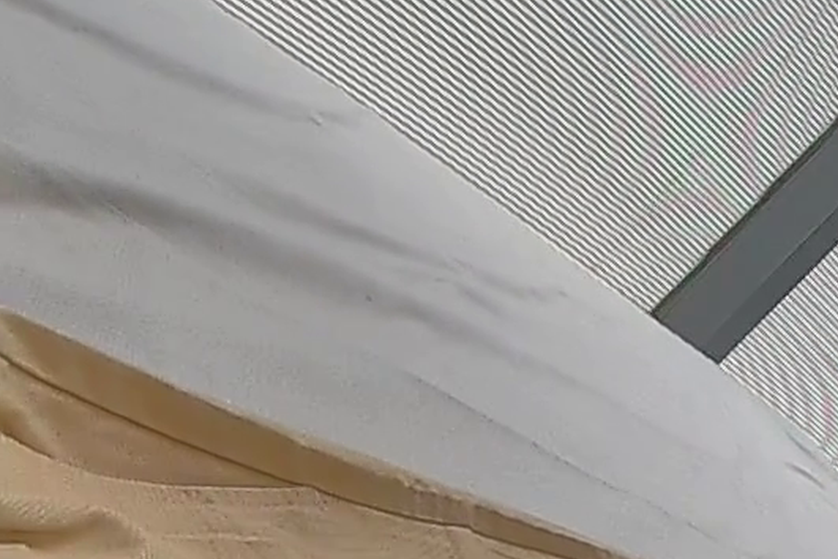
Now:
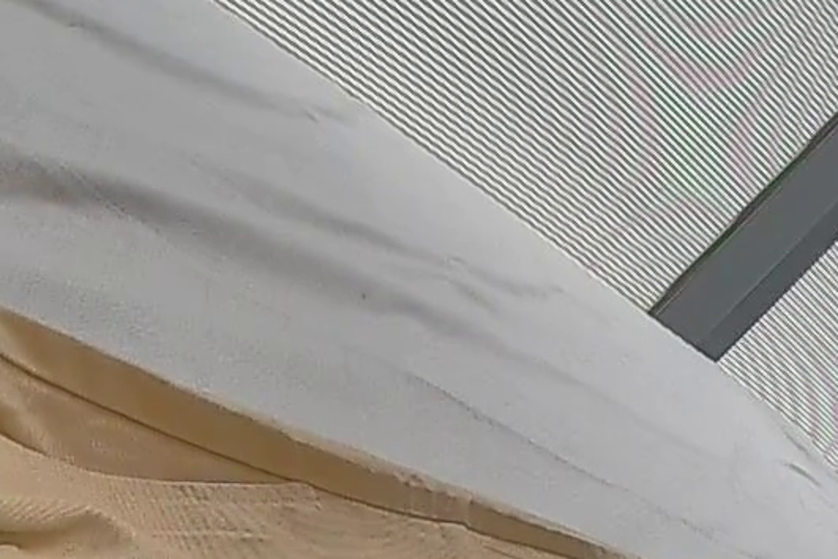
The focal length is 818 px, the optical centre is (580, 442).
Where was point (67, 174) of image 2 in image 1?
[72, 179]
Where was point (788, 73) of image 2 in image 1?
[790, 75]
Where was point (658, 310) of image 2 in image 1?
[662, 312]
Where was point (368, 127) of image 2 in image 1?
[371, 130]
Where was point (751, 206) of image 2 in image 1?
[754, 207]
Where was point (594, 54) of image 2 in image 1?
[596, 57]
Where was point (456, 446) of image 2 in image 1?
[461, 449]
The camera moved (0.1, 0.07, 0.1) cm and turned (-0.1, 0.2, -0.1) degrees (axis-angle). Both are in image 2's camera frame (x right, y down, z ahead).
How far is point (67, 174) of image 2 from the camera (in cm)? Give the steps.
In image 1: (72, 179)
Lens distortion: too large to triangulate
Depth ≈ 35.3 cm
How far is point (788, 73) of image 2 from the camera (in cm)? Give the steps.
In image 1: (790, 75)
Lens distortion: too large to triangulate
Depth ≈ 135.0 cm
